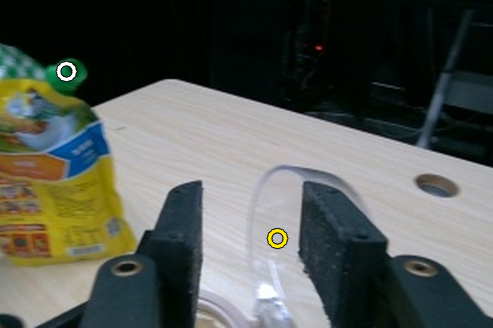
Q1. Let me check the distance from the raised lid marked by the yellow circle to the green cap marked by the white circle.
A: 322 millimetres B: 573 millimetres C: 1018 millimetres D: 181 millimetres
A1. D

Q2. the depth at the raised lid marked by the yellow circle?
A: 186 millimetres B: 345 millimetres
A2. A

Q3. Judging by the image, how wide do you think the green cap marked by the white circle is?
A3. 25 millimetres

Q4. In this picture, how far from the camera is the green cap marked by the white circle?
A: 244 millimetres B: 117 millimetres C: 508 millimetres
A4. A

